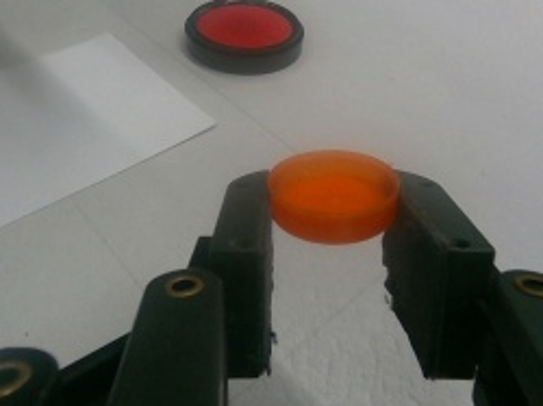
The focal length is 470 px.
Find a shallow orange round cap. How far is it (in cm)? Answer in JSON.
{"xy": [335, 187], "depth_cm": 8.9}
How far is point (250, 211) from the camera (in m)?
0.08
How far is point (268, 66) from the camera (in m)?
0.26
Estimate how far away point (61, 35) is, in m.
0.27
